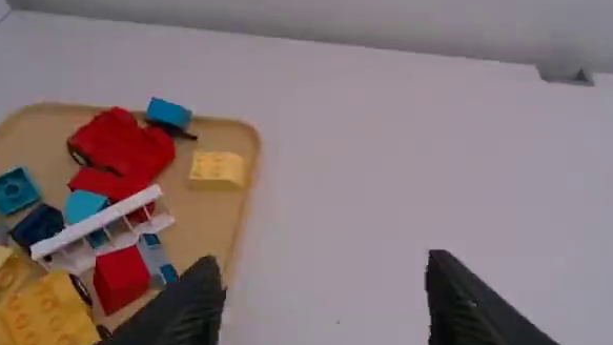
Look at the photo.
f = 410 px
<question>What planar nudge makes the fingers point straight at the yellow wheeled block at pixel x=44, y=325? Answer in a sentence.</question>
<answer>Move 19.0 cm to the left and 17.1 cm down to align with the yellow wheeled block at pixel x=44, y=325.</answer>
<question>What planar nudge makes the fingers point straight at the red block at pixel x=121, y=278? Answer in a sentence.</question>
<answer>Move 14.8 cm to the left and 15.9 cm down to align with the red block at pixel x=121, y=278.</answer>
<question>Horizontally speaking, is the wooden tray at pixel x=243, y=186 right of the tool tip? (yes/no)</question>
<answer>No.</answer>
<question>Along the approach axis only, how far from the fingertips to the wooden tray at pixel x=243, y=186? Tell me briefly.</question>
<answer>The wooden tray at pixel x=243, y=186 is 25.1 cm ahead.</answer>
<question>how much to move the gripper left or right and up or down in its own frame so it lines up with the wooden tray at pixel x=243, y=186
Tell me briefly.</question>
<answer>You'd move 7.6 cm to the left and 14.8 cm down.</answer>
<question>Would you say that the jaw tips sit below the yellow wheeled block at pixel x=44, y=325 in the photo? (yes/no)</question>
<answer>No.</answer>
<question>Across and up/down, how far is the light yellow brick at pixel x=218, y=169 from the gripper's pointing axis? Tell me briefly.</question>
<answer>It's 9.7 cm to the left and 12.9 cm down.</answer>
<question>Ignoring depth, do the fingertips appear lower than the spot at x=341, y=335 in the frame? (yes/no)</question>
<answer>No.</answer>
